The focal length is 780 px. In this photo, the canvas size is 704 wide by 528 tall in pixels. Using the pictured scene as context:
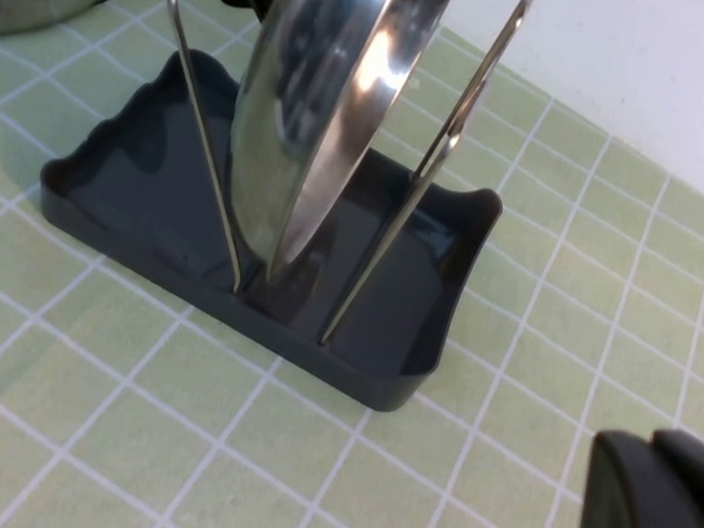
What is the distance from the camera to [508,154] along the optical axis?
0.508 meters

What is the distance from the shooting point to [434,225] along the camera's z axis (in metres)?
0.442

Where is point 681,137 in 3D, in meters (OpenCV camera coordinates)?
(0.221, -0.085, 0.538)

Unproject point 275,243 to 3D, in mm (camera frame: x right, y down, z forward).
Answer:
(-27, -7, 279)

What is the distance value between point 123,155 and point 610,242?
29.5 centimetres

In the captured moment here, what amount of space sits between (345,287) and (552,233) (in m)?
0.150

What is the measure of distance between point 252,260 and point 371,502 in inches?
5.16

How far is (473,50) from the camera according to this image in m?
0.559

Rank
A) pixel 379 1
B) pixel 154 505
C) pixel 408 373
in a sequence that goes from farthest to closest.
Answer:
pixel 408 373 > pixel 154 505 > pixel 379 1

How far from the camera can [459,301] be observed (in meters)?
0.424

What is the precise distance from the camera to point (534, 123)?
536mm

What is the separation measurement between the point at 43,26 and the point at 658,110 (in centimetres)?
38.8

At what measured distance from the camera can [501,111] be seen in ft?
1.744

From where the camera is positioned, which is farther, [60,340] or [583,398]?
[583,398]

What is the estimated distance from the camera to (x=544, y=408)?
1.316ft

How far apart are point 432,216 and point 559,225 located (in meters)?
0.093

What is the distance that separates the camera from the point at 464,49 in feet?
1.826

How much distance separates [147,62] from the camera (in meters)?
0.447

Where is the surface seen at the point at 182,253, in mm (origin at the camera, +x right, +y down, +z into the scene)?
(-82, -5, 380)

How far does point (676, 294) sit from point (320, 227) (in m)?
0.227

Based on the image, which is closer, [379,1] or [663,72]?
[379,1]

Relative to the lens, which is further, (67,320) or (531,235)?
(531,235)

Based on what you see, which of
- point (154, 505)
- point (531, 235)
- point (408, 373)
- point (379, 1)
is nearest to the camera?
point (379, 1)
